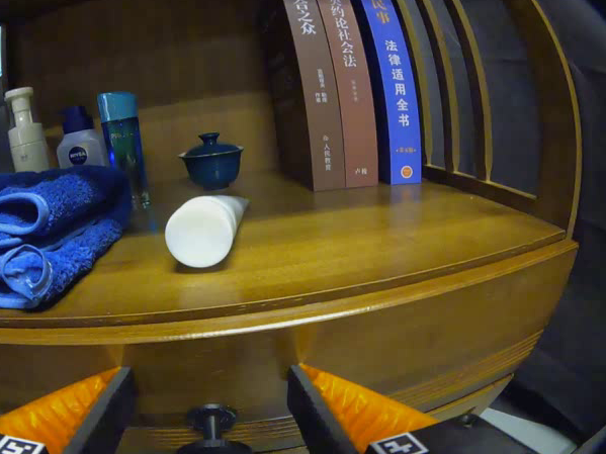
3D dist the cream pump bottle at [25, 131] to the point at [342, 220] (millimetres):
342
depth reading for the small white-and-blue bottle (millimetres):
293
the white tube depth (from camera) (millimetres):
165
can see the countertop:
Yes
